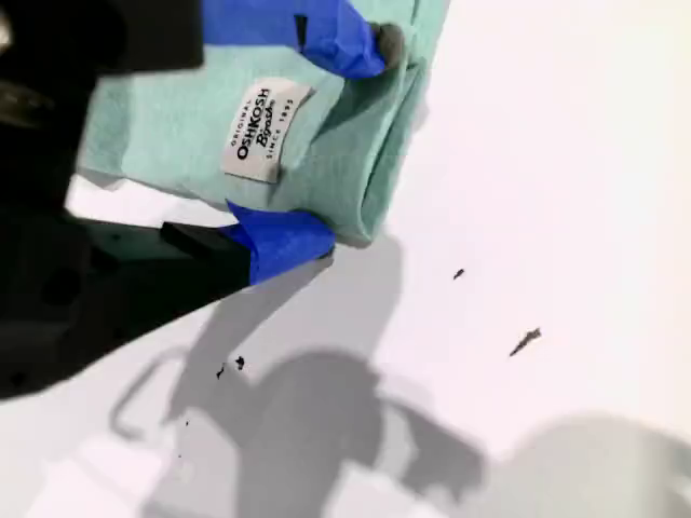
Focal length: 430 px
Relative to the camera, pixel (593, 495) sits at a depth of 67 millimetres.
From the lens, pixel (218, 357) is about 109 millimetres away.
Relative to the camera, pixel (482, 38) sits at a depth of 86 millimetres.
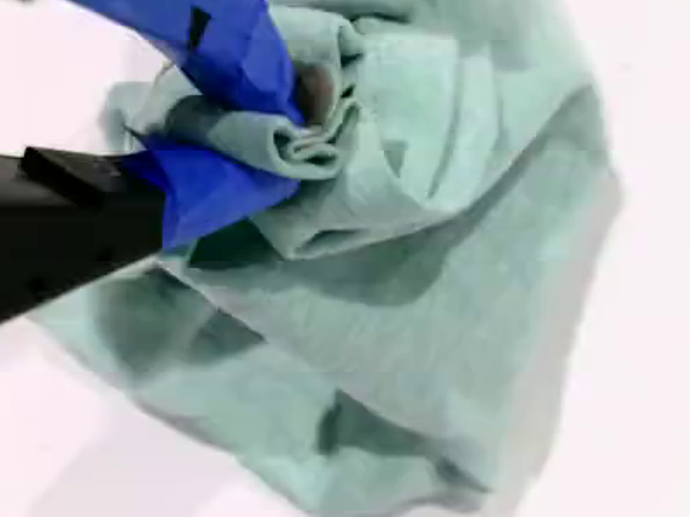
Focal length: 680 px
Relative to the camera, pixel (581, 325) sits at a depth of 131 millimetres.
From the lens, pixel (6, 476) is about 223 millimetres away.
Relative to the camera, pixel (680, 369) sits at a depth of 121 millimetres.
